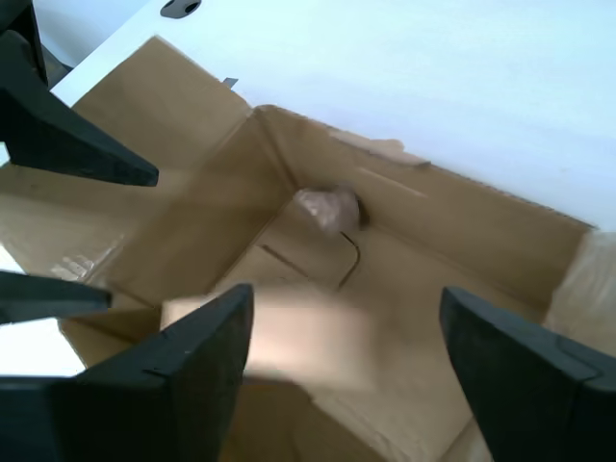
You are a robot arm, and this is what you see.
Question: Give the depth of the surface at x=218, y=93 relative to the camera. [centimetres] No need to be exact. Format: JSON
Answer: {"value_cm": 27}

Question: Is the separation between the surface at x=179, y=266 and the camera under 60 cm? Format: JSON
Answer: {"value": true}

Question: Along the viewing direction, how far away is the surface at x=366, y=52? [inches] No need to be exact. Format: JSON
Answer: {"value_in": 17}

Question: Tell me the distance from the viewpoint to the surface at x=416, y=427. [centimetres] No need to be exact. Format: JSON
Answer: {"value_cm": 23}

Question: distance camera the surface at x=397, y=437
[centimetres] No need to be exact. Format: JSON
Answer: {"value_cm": 23}

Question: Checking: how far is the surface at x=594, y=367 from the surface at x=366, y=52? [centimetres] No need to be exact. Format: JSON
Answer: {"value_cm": 45}

